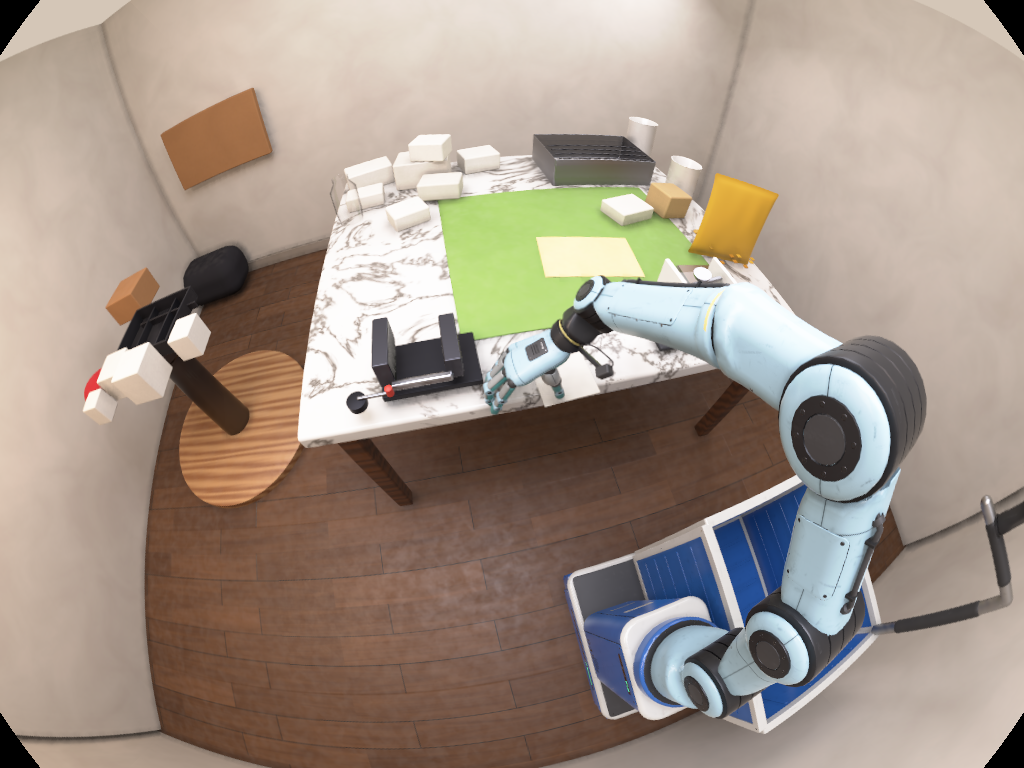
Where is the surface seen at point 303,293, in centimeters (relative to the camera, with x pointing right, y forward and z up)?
(-133.7, 204.2, 58.0)

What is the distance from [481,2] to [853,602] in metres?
2.50

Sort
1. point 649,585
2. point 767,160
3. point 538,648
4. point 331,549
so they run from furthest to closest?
point 767,160
point 331,549
point 538,648
point 649,585

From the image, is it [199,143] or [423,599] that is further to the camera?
[199,143]

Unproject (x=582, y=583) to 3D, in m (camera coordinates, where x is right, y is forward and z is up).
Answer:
(0.227, 1.048, -0.643)

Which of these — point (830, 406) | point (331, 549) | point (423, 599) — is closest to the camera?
point (830, 406)

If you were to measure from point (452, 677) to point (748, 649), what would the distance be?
3.698 ft

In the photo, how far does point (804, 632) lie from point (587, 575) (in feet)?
3.10

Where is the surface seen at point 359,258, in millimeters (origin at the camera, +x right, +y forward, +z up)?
(-485, 1051, 399)

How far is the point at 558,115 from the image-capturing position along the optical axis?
6.233ft

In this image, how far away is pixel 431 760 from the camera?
793 millimetres

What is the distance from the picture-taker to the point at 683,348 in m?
0.36

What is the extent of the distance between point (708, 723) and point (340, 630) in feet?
4.57

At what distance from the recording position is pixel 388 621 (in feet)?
3.62

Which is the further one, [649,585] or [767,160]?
[767,160]

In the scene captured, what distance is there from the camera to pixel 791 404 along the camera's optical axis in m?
0.21

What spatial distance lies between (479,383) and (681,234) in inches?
37.11

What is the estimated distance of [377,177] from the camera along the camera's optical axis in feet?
4.25

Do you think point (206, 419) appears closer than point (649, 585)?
No

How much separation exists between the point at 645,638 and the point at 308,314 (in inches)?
87.22

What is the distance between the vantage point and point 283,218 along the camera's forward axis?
2.01 m

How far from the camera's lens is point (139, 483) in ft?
3.89

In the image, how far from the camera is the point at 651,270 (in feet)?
3.34
